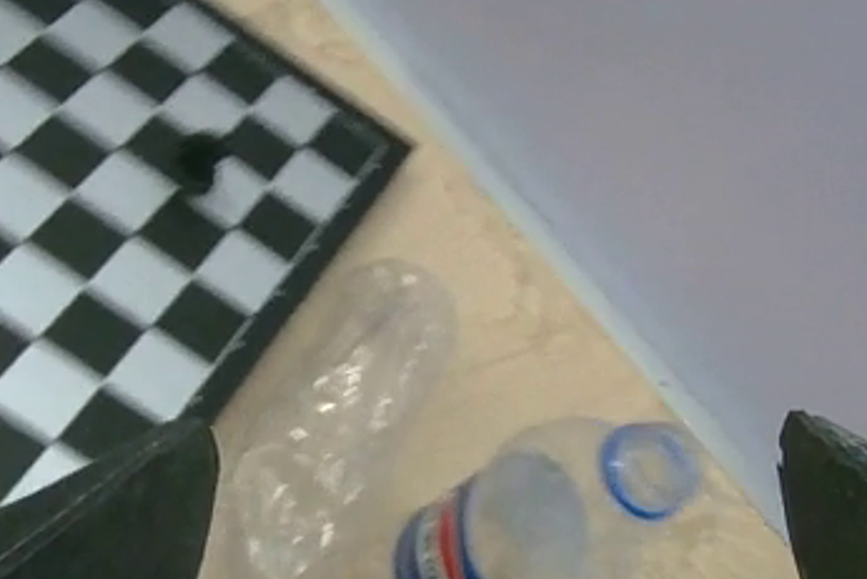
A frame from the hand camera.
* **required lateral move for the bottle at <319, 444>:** left
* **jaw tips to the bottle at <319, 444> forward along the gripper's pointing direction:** 7 inches
